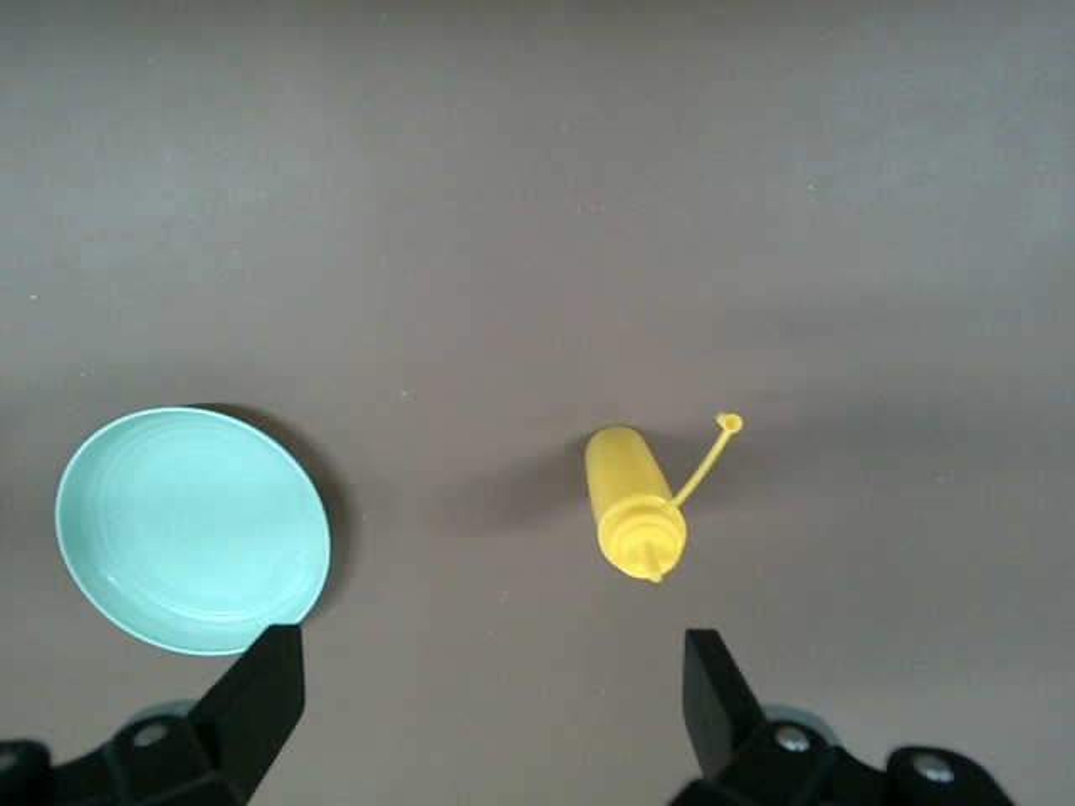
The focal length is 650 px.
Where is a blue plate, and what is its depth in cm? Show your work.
Location: (192, 524)
Edge pixels: (57, 531), (328, 531)
Size in the image = 328 − 57 = 271 px
Actual size ≈ 19.8 cm
Depth = focal length × actual size / size in the image = 650 × 19.8 / 271 = 47.5 cm
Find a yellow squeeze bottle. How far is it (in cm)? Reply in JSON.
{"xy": [635, 511], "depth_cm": 34.4}
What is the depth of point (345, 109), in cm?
42.4
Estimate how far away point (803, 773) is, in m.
0.096
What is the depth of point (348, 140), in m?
0.429
